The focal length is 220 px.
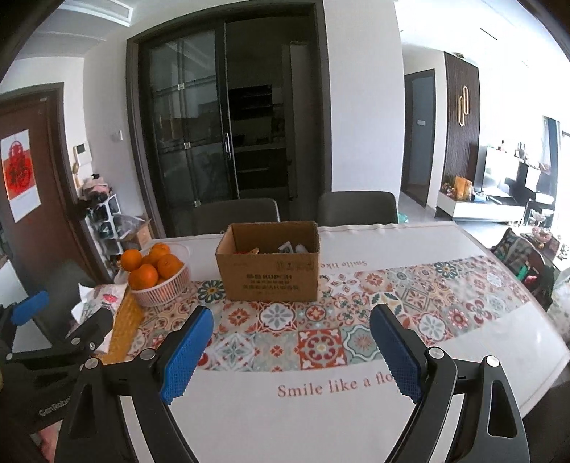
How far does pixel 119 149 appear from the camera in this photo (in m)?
1.41

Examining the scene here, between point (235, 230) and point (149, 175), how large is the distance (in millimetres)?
1522

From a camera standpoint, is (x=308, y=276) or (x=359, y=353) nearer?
(x=359, y=353)

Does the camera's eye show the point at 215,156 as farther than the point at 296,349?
Yes

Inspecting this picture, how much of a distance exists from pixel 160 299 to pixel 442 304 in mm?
767

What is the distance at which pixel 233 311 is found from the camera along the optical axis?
1.701ft

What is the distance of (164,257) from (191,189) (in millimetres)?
1352

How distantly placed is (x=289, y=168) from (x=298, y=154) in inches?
6.00

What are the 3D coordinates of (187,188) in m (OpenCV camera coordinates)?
(-0.822, -0.370, 1.734)

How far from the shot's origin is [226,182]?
1723mm

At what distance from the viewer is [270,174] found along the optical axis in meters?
3.46

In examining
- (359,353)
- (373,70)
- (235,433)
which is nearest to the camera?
(235,433)

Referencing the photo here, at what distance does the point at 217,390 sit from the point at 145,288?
1.052ft

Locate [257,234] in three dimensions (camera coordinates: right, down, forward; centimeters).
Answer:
(-7.4, 0.9, 61.3)

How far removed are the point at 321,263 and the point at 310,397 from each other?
41.6 cm

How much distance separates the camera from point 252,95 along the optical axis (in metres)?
3.07

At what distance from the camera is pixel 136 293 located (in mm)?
479

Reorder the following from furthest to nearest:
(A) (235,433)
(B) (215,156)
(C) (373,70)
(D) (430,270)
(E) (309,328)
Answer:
1. (B) (215,156)
2. (C) (373,70)
3. (D) (430,270)
4. (E) (309,328)
5. (A) (235,433)

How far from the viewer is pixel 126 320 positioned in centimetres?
41.5

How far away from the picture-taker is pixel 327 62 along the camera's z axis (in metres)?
1.20

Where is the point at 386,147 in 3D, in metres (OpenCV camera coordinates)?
(0.769, -0.657, 1.497)

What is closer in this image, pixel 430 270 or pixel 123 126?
pixel 430 270

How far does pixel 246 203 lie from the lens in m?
0.89
